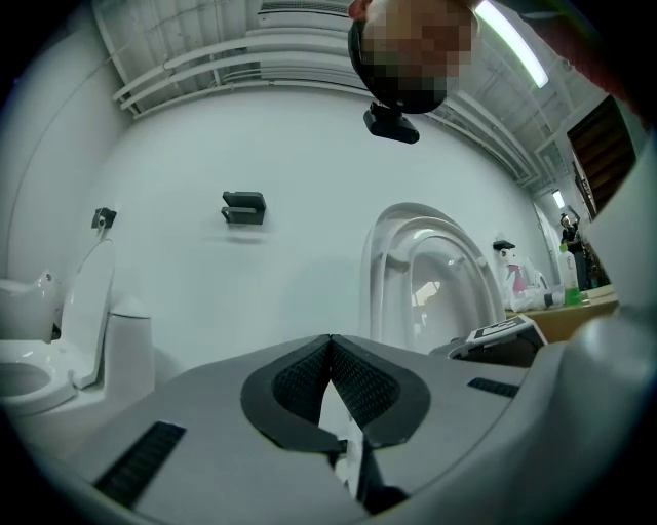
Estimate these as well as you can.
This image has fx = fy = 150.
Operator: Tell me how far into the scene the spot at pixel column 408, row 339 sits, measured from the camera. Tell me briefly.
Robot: The range from the camera to the spot at pixel column 408, row 339 is 11.3in.
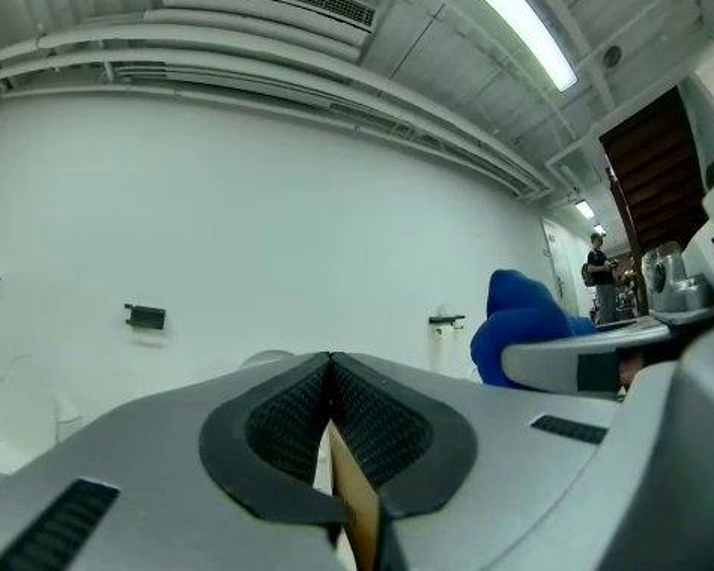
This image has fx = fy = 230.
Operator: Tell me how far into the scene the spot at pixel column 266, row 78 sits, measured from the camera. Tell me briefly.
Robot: The range from the camera to the spot at pixel column 266, row 78 is 44.5in.
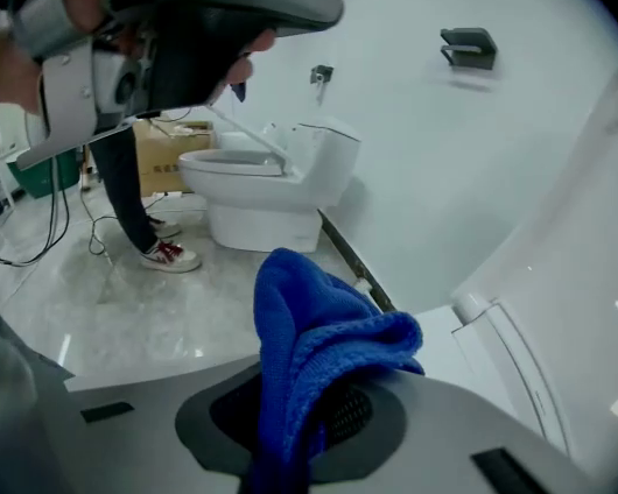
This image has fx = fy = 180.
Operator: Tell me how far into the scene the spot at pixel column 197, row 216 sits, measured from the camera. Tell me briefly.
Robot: The range from the camera to the spot at pixel column 197, row 216 is 38.5in.
